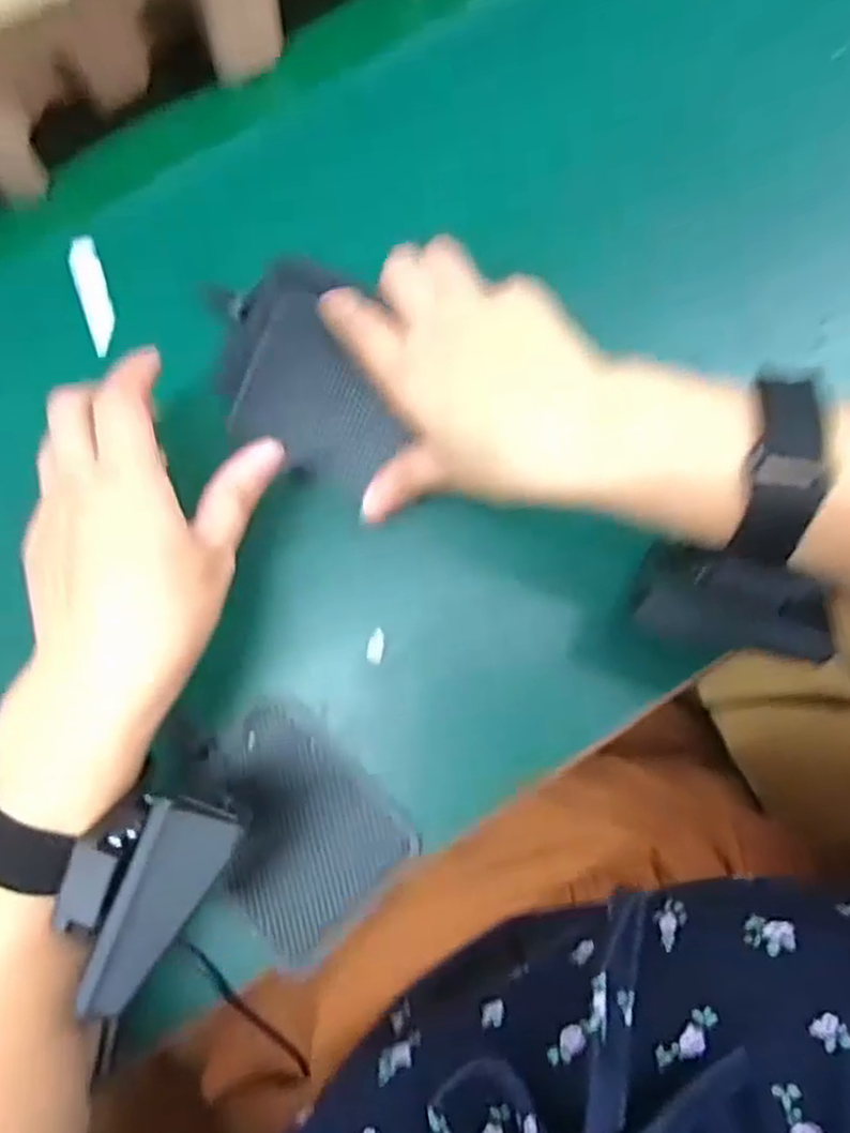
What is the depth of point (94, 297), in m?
0.38
